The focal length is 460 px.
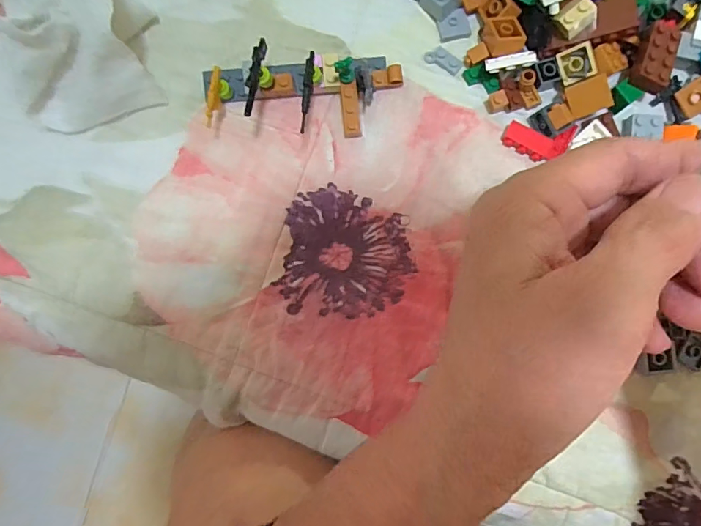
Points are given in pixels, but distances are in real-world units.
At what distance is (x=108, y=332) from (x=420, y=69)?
0.697ft

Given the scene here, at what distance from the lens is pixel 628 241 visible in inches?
4.66

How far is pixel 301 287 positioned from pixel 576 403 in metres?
0.16

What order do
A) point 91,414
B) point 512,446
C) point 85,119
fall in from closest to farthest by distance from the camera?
1. point 512,446
2. point 85,119
3. point 91,414

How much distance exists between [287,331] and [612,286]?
0.17m

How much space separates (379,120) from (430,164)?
0.04m

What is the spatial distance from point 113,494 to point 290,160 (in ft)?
2.53

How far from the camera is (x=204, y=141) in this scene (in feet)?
0.83

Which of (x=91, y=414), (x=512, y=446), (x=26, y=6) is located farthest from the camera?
(x=91, y=414)

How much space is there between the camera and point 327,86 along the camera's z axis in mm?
236

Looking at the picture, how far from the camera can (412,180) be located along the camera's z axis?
0.790 feet

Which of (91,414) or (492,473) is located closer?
(492,473)

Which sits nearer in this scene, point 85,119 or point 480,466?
point 480,466

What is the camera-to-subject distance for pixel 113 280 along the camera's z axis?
246mm

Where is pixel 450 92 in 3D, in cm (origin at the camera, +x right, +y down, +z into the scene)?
(5.3, -9.0, 24.1)

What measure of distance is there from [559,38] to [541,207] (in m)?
0.15

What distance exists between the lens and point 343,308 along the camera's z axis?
0.24m

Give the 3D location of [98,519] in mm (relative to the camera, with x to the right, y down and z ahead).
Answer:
(-399, 411, 785)

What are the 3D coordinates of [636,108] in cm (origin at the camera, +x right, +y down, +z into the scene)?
(15.2, -8.3, 23.3)

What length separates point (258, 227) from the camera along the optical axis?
9.70 inches

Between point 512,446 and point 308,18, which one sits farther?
point 308,18

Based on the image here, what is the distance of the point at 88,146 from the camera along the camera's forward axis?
0.833 feet

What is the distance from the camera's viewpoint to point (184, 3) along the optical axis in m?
0.26
